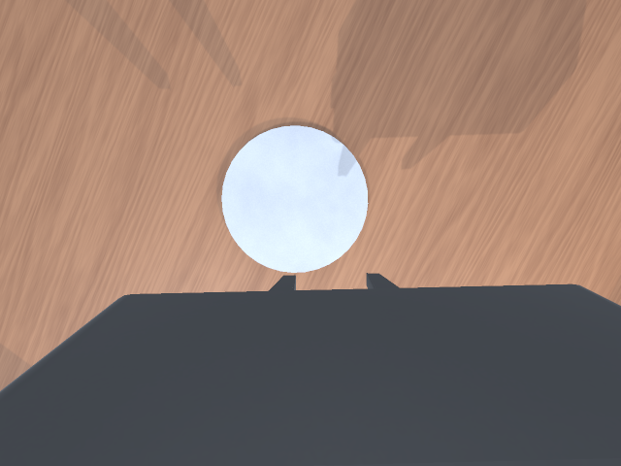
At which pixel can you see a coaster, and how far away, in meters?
(294, 199), 0.210 meters

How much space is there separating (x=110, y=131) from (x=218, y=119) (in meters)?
0.075

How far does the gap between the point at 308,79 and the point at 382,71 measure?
51mm

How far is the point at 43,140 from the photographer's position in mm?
207

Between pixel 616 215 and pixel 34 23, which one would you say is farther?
pixel 616 215

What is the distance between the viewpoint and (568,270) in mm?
224

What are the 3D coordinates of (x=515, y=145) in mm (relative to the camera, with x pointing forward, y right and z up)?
(214, 145, 62)

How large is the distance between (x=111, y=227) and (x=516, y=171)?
29.0cm

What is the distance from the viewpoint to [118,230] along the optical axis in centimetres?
21.4

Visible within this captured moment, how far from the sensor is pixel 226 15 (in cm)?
20.1

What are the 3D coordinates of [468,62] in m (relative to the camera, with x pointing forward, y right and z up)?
(0.208, 0.108, 0.117)

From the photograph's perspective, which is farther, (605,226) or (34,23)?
(605,226)

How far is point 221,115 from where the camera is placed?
0.208 metres

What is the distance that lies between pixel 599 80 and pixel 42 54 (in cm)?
38.0

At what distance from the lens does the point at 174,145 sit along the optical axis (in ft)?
0.685

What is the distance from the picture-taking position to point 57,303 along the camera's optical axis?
0.218 meters

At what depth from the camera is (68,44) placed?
20.1cm
